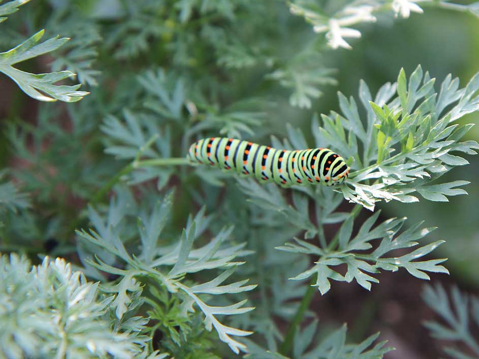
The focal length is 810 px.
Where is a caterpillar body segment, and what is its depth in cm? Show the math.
Location: (270, 161)
Edges: (189, 150), (348, 172)
Span in pixels = sqrt((348 - 189)^2 + (172 - 150)^2) = 161 px
Real span: about 4.0 cm
Distance from the camera = focal length * real span / span in pixels = 810 * 4.0 / 161 = 20.1 cm
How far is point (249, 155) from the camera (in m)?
0.20
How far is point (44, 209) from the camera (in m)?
0.25
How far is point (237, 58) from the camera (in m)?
0.24
